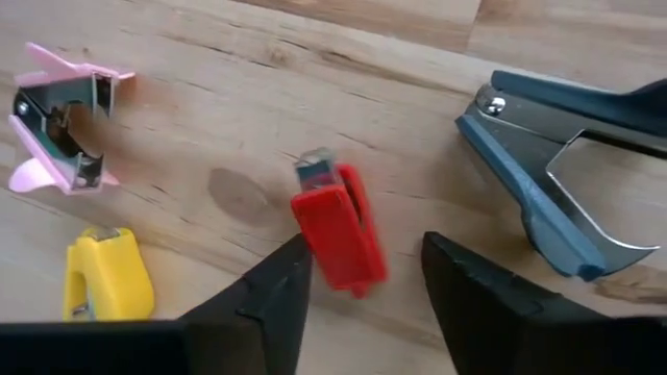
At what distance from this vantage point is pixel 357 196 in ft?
0.343

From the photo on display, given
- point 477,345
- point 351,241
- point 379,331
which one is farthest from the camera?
point 379,331

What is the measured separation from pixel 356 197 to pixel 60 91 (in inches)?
4.30

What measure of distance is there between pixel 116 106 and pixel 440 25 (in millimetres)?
123

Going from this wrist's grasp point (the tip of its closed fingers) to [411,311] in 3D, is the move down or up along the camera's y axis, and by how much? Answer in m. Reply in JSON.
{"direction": "down", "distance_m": 0.023}

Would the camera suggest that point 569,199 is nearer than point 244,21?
Yes

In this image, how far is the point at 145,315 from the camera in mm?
134

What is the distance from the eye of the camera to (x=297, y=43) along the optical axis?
0.363ft

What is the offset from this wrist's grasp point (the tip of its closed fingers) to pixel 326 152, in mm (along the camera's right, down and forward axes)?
(-15, -30, 3)

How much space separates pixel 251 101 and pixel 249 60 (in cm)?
1.4

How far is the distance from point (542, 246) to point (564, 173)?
30 millimetres

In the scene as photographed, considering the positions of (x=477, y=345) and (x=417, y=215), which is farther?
(x=417, y=215)

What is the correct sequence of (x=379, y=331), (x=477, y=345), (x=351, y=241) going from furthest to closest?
(x=379, y=331)
(x=351, y=241)
(x=477, y=345)

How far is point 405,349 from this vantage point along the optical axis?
0.115 m

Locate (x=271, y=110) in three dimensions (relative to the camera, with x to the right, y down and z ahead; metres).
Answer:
(-0.024, -0.027, 0.116)

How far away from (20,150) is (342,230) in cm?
15.2

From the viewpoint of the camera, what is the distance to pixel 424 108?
0.104 meters

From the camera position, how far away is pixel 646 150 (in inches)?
2.97

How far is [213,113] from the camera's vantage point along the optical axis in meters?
0.121

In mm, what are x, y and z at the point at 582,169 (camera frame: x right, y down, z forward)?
(69, -6, 96)

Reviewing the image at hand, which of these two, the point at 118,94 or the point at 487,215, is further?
the point at 118,94

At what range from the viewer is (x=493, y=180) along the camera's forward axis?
0.102 metres

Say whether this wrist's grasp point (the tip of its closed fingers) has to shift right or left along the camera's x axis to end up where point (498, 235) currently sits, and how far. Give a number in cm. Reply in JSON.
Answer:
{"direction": "right", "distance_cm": 3.8}

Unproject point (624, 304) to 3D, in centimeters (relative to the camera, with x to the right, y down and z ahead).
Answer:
(8.3, 3.4, 9.7)

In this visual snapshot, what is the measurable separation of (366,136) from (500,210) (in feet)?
0.155

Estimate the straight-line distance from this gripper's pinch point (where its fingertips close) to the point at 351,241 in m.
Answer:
0.015

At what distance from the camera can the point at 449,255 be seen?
8.7 centimetres
